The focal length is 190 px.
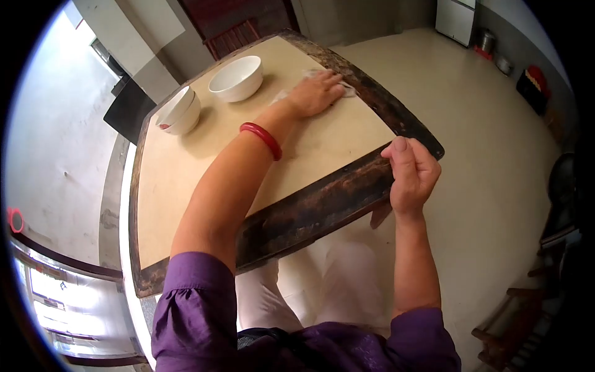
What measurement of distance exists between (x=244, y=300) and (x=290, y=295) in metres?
0.463

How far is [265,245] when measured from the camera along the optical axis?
10.24 inches

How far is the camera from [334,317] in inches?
15.61

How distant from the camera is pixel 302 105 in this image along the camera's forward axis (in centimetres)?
28.0

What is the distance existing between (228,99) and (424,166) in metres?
0.384

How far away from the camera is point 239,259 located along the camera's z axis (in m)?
0.263

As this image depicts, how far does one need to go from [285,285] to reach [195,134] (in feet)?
2.585

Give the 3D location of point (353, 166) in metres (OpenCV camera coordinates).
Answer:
(0.085, -0.026, 0.272)

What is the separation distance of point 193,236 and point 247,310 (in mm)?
387

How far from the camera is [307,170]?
28.6 cm

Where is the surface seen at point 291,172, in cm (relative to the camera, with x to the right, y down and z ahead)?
(-0.8, -1.7, 29.2)

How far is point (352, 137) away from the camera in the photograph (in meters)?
0.289

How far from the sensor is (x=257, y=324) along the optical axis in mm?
406

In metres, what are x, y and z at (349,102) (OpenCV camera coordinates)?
(0.099, -0.152, 0.322)

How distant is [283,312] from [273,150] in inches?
18.02

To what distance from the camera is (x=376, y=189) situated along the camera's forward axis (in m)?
0.248

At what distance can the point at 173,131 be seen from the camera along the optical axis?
0.370 m
